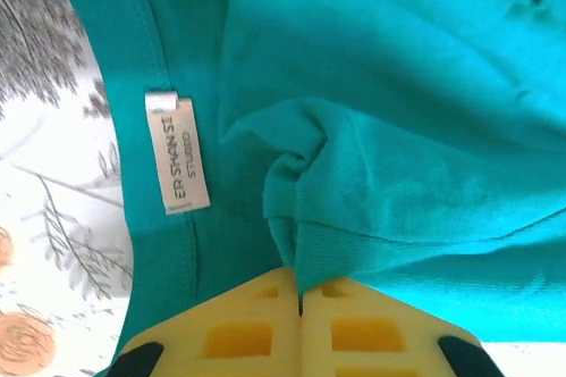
Compared with panning right, does panning the camera left carry more or less chance of the teal t-shirt @ 425,127 blocking the middle of the view?
Less
If the image centre were the origin and the x-axis pointed left, would the teal t-shirt @ 425,127's x value be negative or positive?
Negative
